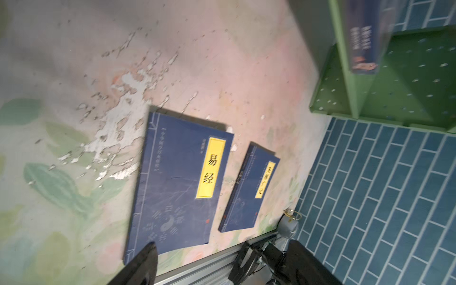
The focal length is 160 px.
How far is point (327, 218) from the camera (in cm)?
73.3
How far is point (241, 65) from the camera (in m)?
0.250
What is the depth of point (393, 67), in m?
0.384
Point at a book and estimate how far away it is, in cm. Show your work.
Pixel: (258, 167)
Endpoints: (234, 229), (265, 149)
Span in the image = √((265 - 234)² + (229 - 149)²) = 86 px
True span ≈ 18.5 cm
Distance from the camera = focal length × true span / span in the image = 160 × 18.5 / 86 = 34.4 cm
